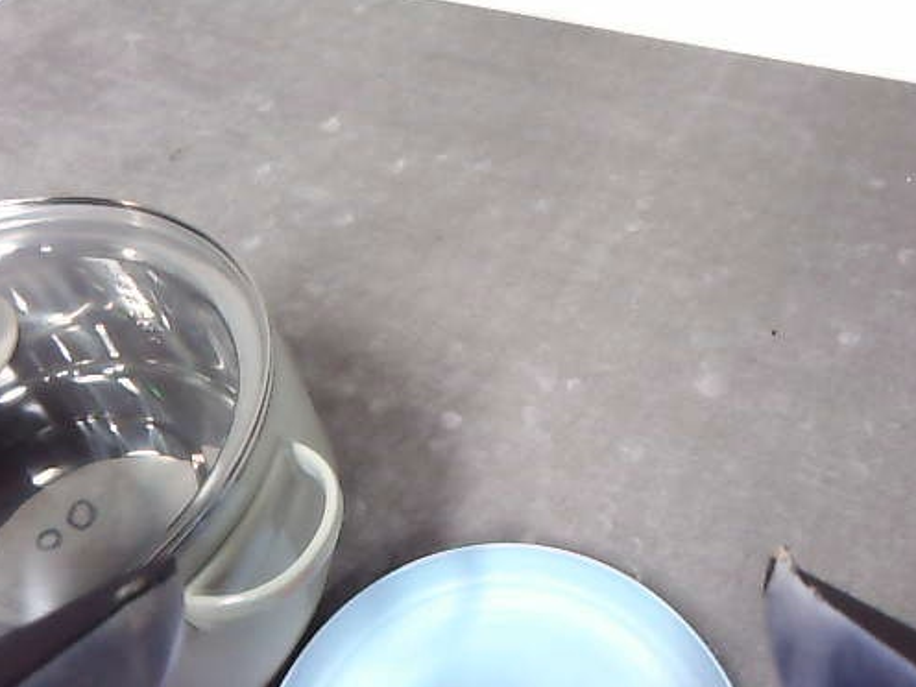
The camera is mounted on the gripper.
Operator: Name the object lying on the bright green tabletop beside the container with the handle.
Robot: The surface is grey rather than green, and the item beside the container is a round, light blue dish-like object.
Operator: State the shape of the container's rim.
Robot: Round
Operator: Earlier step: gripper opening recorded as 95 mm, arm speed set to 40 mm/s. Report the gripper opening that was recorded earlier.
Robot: The gripper opening was recorded as 95 mm.
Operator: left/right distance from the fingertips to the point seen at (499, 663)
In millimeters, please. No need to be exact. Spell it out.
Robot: eleven millimetres right
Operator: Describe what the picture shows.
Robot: A clear glass-like container with a pale handle and a round light blue item sit on a mottled grey surface, with two gripper tips at the lower edges.
